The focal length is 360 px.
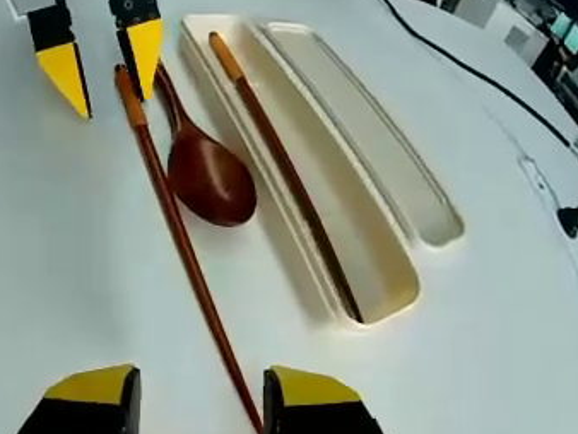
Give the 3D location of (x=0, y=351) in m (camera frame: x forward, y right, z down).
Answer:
(0.100, -0.108, 0.055)

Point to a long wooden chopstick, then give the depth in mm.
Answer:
(182, 245), 155 mm

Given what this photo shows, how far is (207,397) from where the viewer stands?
125 mm

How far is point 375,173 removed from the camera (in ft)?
0.749

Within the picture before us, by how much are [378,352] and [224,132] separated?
145 millimetres

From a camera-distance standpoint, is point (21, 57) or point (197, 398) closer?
point (197, 398)

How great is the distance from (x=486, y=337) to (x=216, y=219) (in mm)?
179

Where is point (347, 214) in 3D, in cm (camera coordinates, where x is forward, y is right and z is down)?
(19.8, 3.3, -0.1)

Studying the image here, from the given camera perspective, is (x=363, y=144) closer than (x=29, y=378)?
No

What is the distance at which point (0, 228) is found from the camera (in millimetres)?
125

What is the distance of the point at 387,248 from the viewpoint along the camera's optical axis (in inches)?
7.09

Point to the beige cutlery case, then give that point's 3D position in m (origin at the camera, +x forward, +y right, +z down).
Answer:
(378, 281), at (0.180, 0.047, 0.032)

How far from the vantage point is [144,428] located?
4.30 inches

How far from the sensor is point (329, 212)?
196 mm

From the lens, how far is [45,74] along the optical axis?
18.4cm

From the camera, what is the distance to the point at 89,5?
246mm

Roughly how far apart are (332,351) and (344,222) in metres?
0.070

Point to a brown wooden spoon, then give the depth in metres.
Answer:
(209, 176), 0.163 metres

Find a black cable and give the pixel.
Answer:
(507, 93)

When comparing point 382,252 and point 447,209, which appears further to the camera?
point 447,209

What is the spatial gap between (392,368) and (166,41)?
0.265 m
